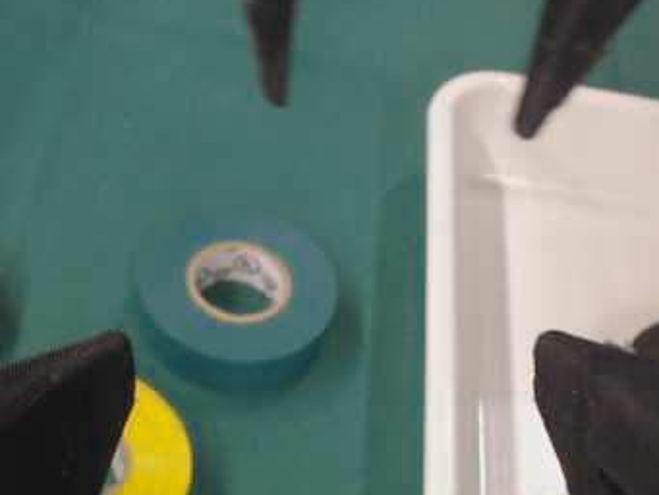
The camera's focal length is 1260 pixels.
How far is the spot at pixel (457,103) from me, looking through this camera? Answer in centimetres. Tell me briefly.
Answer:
Somewhere near 48.3 cm.
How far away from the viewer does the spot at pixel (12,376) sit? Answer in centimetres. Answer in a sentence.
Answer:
I'd say 12.9 cm.
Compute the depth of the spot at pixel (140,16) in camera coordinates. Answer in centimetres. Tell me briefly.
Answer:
Roughly 54.9 cm from the viewpoint.
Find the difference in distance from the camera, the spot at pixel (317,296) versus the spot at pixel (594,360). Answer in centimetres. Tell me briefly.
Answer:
Close to 30.7 cm.
